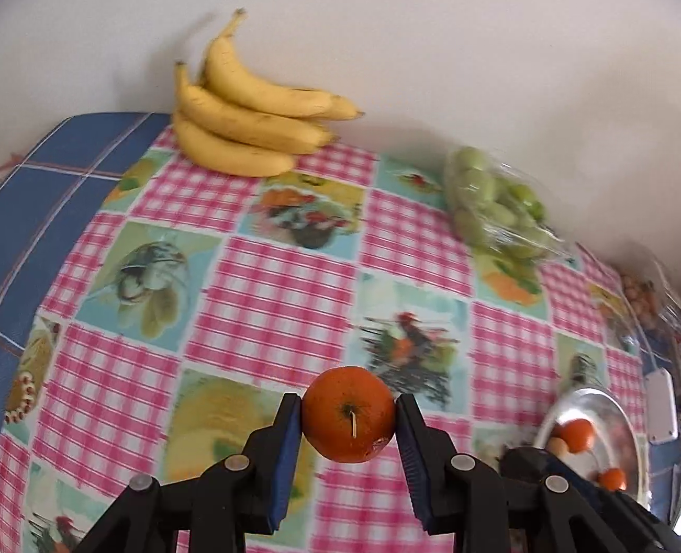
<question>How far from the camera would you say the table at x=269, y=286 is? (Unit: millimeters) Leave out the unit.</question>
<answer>272</answer>
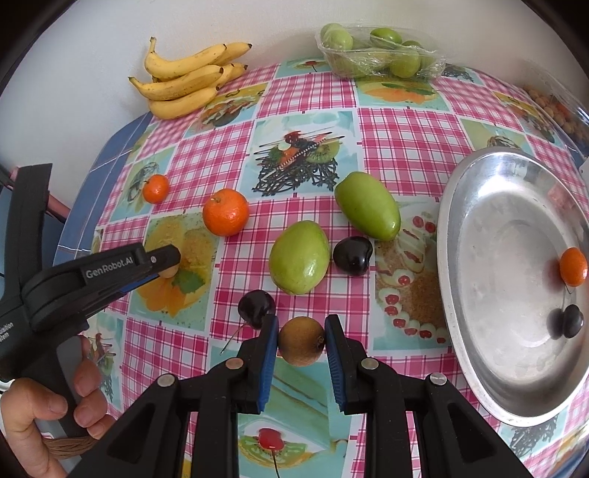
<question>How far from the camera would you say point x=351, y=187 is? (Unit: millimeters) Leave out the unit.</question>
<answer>148</answer>
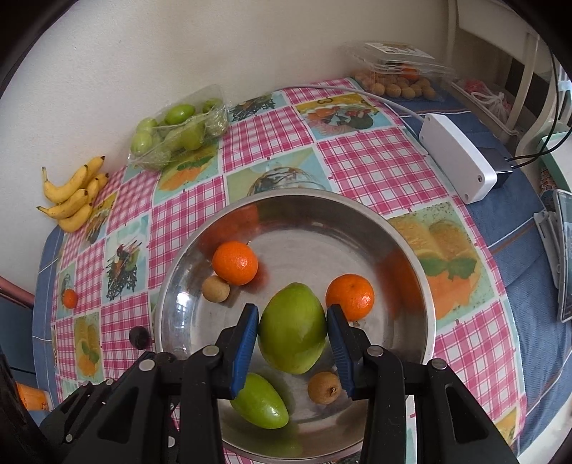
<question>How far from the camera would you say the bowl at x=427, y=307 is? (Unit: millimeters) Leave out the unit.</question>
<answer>131</answer>
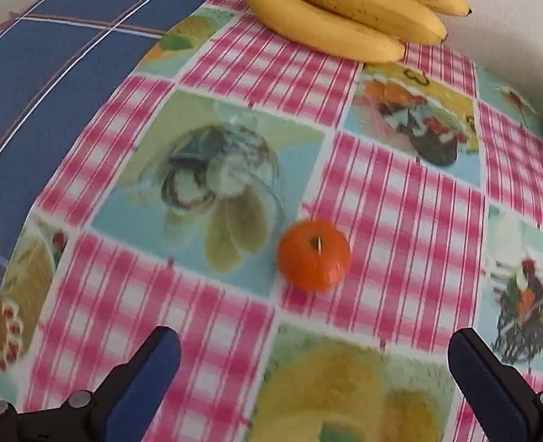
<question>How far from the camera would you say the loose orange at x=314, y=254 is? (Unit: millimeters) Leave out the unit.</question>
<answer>151</answer>
